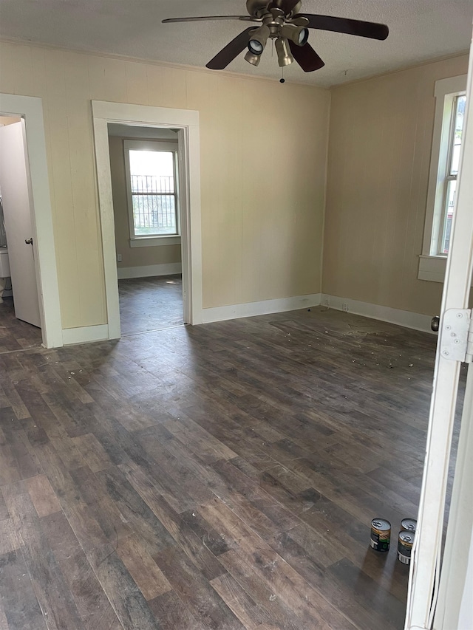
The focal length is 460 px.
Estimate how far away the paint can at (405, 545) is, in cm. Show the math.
Endpoints: (407, 530), (403, 563)
True size ≈ 12.4 cm
Apparent size = √((407 − 403)² + (563 − 530)²) = 33 px
Depth = focal length × true size ÷ apparent size = 460 × 12.4 ÷ 33 = 172.8 cm
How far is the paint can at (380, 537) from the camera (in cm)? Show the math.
Endpoints: (381, 518), (379, 551)
True size ≈ 12.9 cm
Apparent size = √((381 − 379)² + (551 − 518)²) = 33 px
Depth = focal length × true size ÷ apparent size = 460 × 12.9 ÷ 33 = 179.8 cm
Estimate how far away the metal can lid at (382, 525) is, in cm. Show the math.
Endpoints: (370, 522), (391, 527)
True size ≈ 8.0 cm
Apparent size = √((391 − 370)² + (527 − 522)²) = 22 px
Depth = focal length × true size ÷ apparent size = 460 × 8.0 ÷ 22 = 167.3 cm
